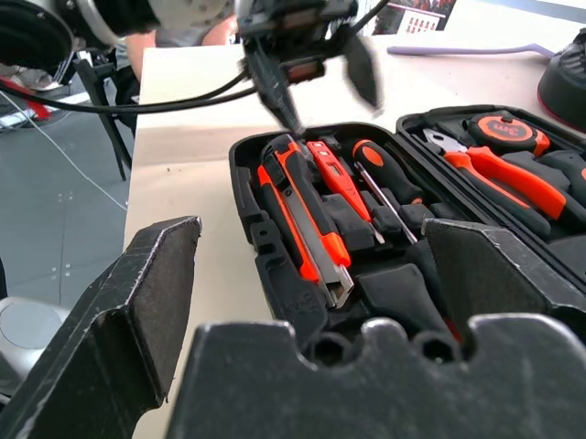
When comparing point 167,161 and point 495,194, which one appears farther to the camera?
point 167,161

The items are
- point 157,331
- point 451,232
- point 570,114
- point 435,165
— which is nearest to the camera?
point 157,331

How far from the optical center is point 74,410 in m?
0.052

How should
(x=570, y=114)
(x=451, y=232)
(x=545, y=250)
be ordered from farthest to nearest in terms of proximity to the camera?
1. (x=570, y=114)
2. (x=545, y=250)
3. (x=451, y=232)

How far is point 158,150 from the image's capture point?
344 millimetres

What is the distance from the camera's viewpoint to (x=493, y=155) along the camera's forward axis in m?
0.281

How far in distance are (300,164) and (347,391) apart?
21.6 cm

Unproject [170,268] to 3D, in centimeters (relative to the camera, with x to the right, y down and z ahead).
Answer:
(-2.5, 1.1, 7.7)

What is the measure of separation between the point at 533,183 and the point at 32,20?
1.181ft

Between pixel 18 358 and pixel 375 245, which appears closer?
pixel 375 245

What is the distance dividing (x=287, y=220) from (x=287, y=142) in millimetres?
73

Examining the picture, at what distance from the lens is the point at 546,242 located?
22.1 centimetres

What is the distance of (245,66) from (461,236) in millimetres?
188

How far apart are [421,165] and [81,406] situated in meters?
0.262

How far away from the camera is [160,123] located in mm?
385

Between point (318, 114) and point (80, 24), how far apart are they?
240 millimetres

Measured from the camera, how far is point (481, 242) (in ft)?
0.247

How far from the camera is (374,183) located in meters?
0.261

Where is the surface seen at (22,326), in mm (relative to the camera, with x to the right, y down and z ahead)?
(-237, 99, 322)

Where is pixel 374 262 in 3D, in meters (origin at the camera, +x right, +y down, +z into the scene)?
(0.052, 0.028, 0.217)

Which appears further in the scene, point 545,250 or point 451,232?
point 545,250

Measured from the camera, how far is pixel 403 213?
23.5cm

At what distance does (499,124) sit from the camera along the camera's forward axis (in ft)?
1.077
